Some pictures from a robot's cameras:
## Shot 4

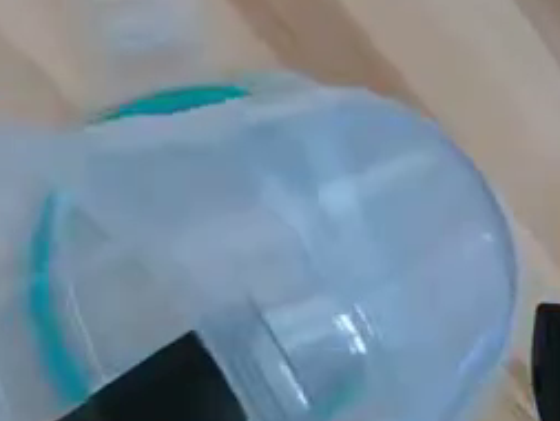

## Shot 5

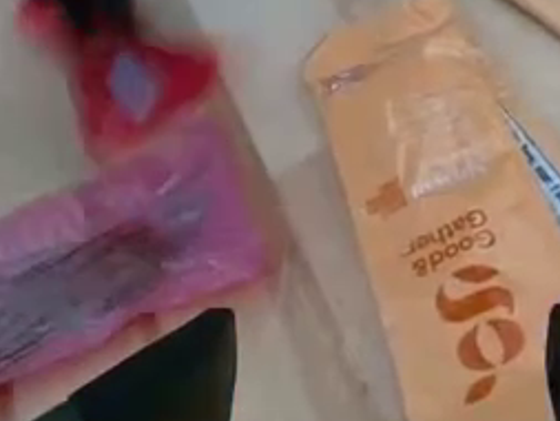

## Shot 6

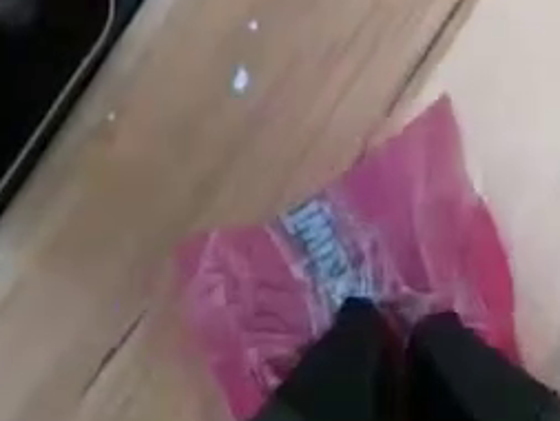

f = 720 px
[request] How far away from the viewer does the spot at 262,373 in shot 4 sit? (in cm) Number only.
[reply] 19.5
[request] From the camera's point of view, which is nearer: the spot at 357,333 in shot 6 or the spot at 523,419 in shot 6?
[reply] spot at 523,419 in shot 6
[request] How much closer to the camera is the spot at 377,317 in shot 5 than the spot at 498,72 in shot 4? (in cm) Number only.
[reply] 8.5
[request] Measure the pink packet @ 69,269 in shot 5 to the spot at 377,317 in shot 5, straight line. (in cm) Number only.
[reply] 9.5
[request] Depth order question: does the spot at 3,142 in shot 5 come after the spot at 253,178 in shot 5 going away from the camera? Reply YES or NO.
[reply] YES
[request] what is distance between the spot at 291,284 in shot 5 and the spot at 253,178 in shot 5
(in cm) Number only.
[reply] 4.0
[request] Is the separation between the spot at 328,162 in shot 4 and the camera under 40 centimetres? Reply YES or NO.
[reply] YES
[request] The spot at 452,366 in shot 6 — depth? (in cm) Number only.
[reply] 8.2
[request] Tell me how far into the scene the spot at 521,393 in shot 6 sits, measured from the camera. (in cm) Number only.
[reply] 7.3
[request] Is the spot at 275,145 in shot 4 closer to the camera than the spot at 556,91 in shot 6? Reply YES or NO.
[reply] NO
